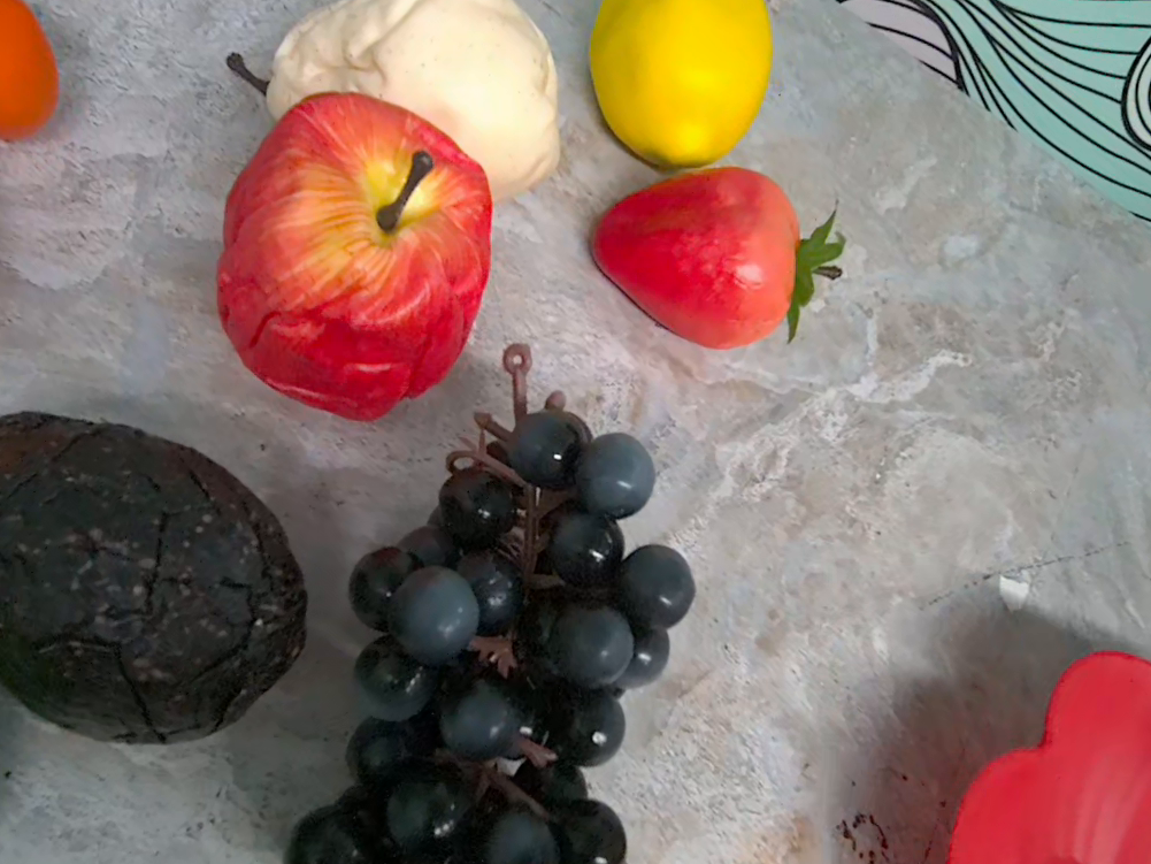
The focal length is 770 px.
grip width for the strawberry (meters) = 0.074
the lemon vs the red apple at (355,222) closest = red apple
